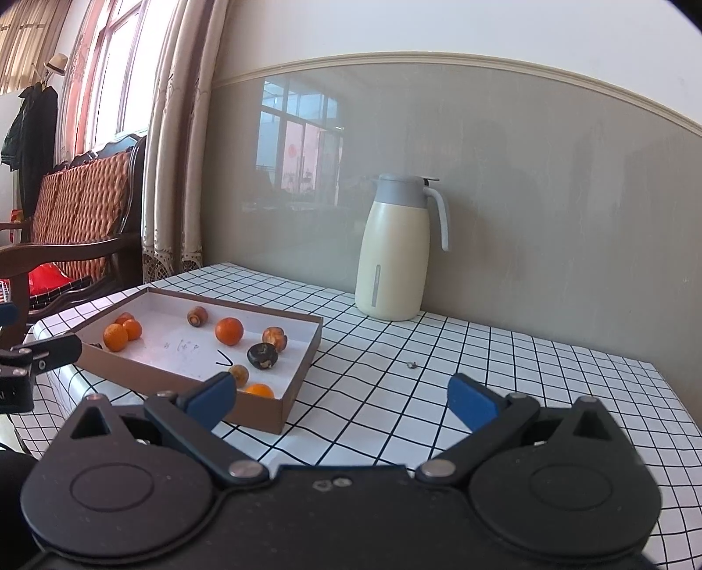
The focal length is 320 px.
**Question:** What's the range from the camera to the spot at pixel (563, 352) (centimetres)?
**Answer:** 53.5 centimetres.

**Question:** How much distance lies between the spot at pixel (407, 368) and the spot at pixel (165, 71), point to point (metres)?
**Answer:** 1.004 metres.

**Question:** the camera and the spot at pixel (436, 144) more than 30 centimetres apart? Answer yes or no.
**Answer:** Yes.

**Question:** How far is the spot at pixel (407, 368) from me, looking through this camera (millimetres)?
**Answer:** 463 millimetres.

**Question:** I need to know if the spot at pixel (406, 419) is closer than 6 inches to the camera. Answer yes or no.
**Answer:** No.

